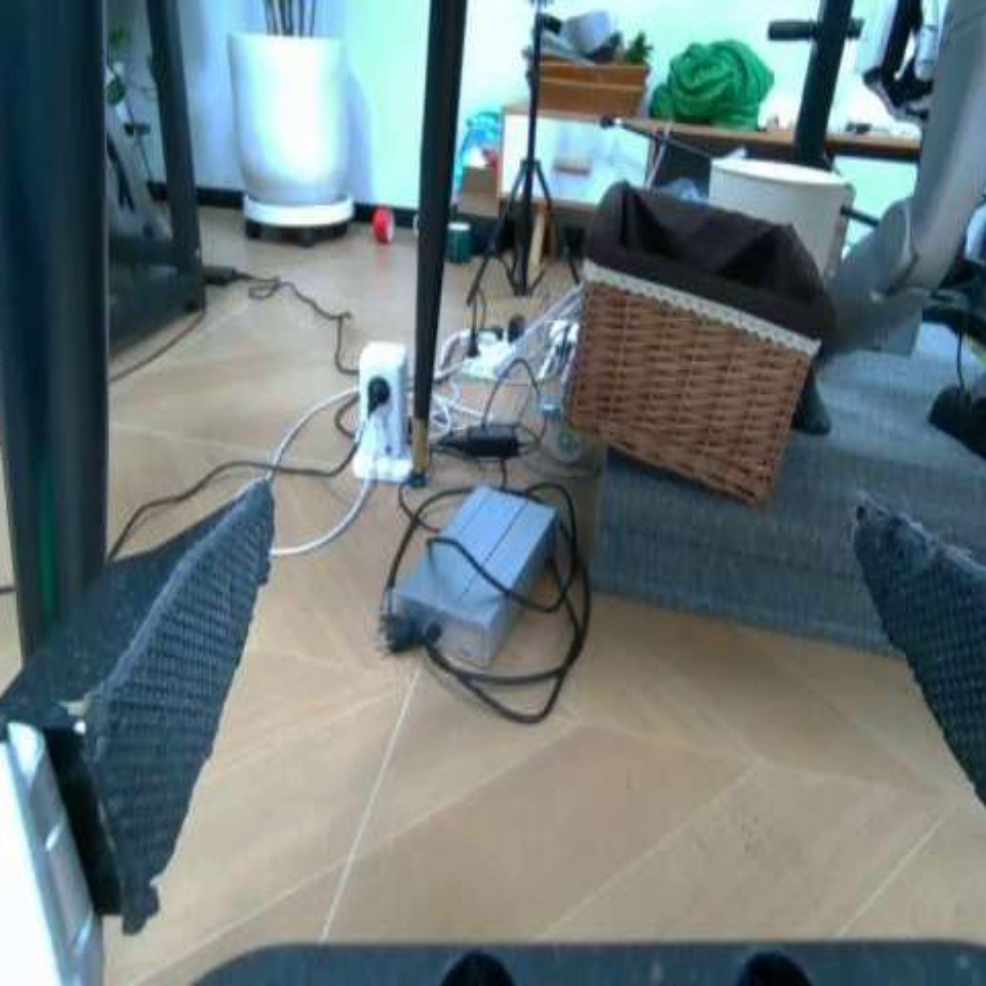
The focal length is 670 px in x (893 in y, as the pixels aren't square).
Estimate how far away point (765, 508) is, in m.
0.89
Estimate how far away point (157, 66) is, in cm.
152.6
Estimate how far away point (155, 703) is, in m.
0.08
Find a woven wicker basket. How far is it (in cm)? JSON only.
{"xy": [689, 381], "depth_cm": 86.6}
